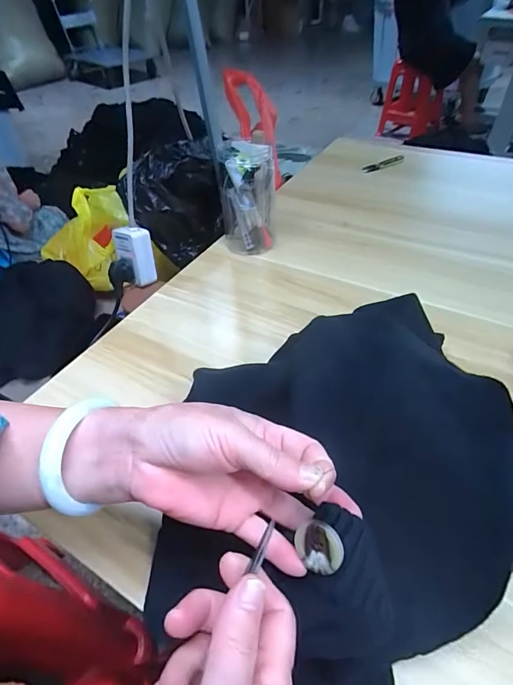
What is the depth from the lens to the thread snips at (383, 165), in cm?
84.5
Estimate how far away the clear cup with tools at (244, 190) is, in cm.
60.9
